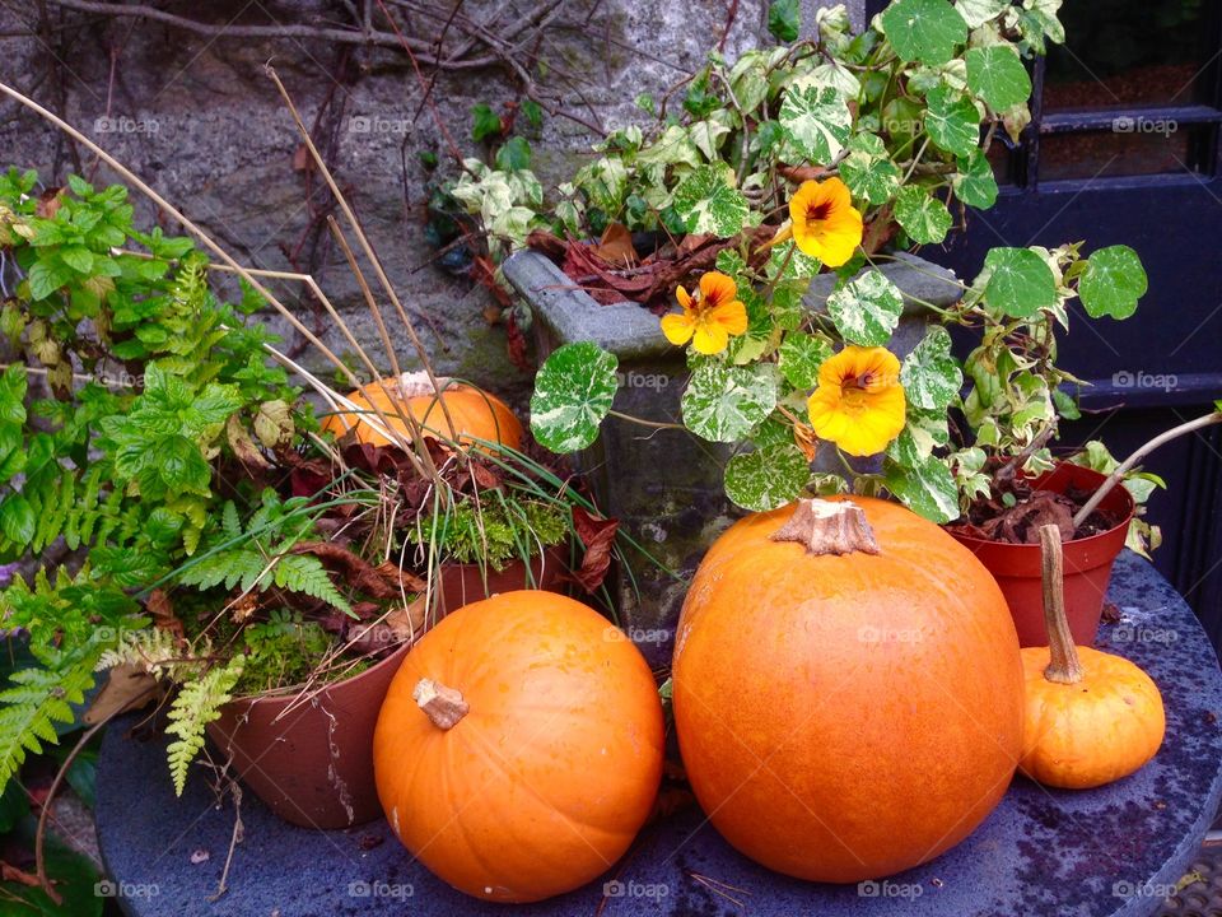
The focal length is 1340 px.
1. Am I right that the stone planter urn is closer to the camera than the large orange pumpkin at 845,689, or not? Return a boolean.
false
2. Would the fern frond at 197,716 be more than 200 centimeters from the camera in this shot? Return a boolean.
false
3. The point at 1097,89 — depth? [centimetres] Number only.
133.5
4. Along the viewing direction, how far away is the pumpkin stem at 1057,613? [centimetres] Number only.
94.2
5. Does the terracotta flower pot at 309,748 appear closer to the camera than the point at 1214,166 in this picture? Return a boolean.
true
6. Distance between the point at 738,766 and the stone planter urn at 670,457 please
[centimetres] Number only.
27.6
